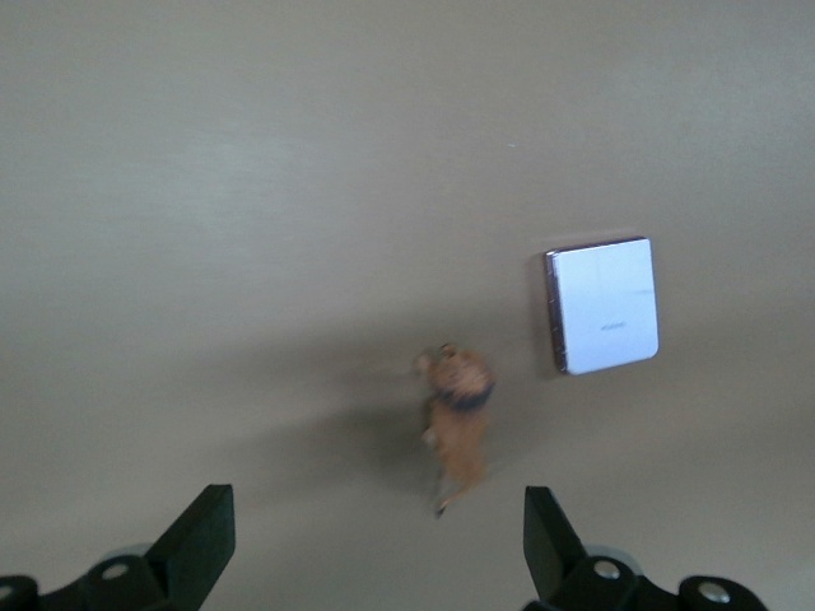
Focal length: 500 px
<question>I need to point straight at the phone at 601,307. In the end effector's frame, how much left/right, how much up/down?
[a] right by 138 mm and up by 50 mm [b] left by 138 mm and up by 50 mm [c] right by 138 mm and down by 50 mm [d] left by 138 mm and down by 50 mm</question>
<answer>[a] right by 138 mm and up by 50 mm</answer>
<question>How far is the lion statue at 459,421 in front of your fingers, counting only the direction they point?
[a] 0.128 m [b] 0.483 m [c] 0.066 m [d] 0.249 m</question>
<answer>[a] 0.128 m</answer>
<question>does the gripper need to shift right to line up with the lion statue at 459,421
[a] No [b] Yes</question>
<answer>[b] Yes</answer>
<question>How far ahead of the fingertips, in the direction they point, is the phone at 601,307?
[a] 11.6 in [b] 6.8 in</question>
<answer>[b] 6.8 in</answer>
